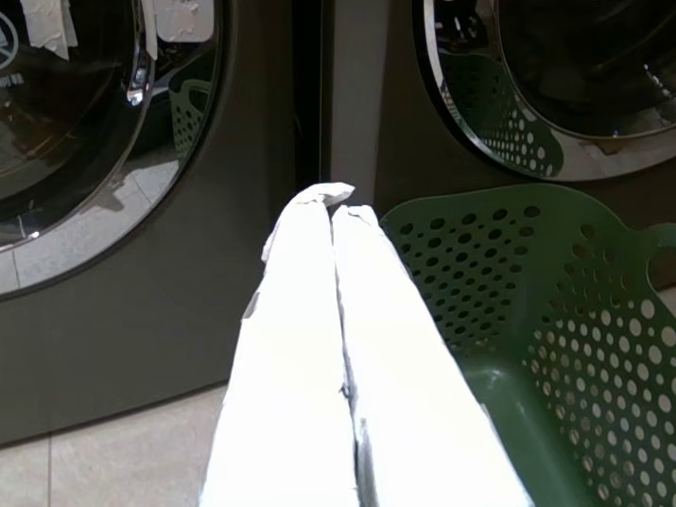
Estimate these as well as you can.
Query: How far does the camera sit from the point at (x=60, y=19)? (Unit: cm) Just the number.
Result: 45.9
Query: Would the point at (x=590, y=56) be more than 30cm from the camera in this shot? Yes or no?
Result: Yes
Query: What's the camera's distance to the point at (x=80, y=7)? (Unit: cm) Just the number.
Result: 46.0
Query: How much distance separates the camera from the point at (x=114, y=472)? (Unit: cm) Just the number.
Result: 77.3
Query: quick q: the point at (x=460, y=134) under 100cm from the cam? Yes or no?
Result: Yes
